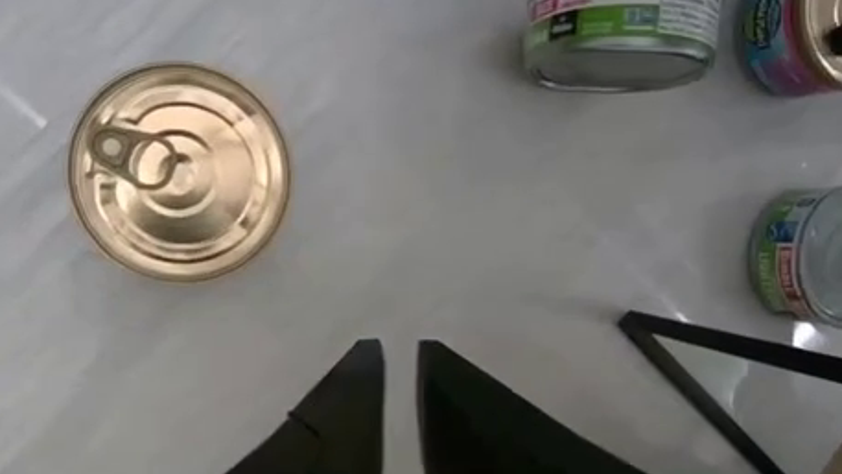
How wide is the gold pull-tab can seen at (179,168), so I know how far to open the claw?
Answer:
Somewhere near 8.3 centimetres.
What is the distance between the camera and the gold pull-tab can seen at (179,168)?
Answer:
Maybe 23.4 centimetres.
